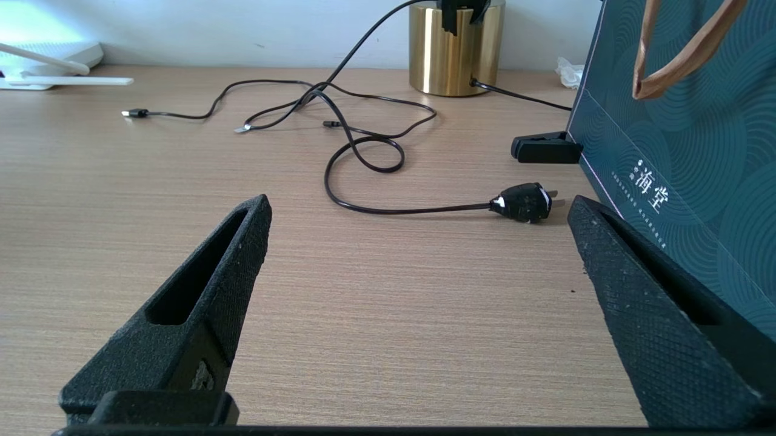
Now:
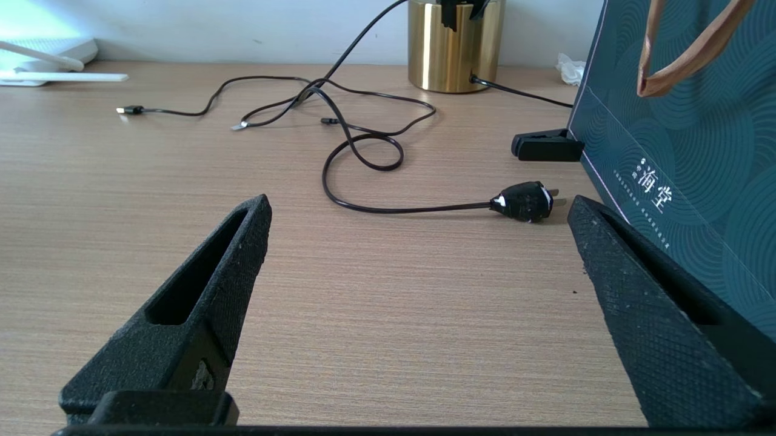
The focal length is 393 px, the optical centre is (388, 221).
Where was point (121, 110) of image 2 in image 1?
[126, 113]
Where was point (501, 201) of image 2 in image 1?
[500, 202]
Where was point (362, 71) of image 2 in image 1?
[363, 75]
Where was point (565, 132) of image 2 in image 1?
[564, 134]
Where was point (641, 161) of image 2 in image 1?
[638, 162]
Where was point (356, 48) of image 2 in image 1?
[358, 52]
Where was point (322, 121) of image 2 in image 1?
[325, 124]
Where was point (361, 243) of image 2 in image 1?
[362, 243]
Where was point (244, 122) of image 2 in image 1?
[247, 125]
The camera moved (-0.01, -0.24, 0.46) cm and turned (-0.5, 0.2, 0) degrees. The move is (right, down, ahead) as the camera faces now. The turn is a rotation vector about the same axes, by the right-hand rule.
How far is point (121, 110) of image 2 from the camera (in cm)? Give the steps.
In image 1: (126, 113)
Lens distortion: small
Without the rotation = (126, 113) rotated by (0.5, -0.2, 0) degrees = (123, 109)
Shift in x = 123 − 121 = 2 px, too small to triangulate
Depth ≈ 45.7 cm
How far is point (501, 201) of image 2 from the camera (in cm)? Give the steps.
In image 1: (500, 202)
Lens distortion: small
Without the rotation = (500, 202) rotated by (0.5, -0.2, 0) degrees = (499, 199)
Shift in x = 499 − 501 = -2 px, too small to triangulate
Depth ≈ 29.4 cm
